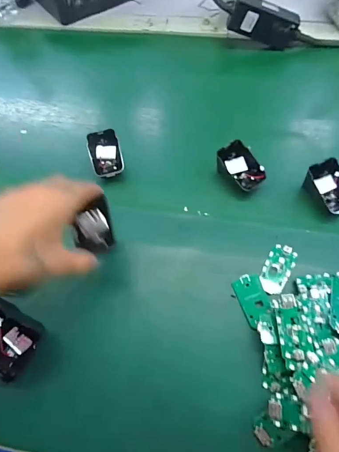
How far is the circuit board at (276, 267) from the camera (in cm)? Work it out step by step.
Endpoints: (288, 246), (266, 293)
Real span ≈ 6.2 cm
Span in the image = √((288 - 266)² + (293 - 246)²) = 52 px
Focal length ≈ 320 px
Depth = focal length · real span / span in the image = 320 · 6.2 / 52 = 38.2 cm
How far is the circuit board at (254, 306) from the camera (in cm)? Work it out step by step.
Endpoints: (233, 282), (256, 330)
Real span ≈ 6.2 cm
Span in the image = √((256 - 233)² + (330 - 282)²) = 53 px
Depth = focal length · real span / span in the image = 320 · 6.2 / 53 = 37.4 cm
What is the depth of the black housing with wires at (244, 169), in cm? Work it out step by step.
Endpoints: (220, 148), (258, 186)
Real span ≈ 7.4 cm
Span in the image = √((258 - 220)² + (186 - 148)²) = 54 px
Depth = focal length · real span / span in the image = 320 · 7.4 / 54 = 43.9 cm
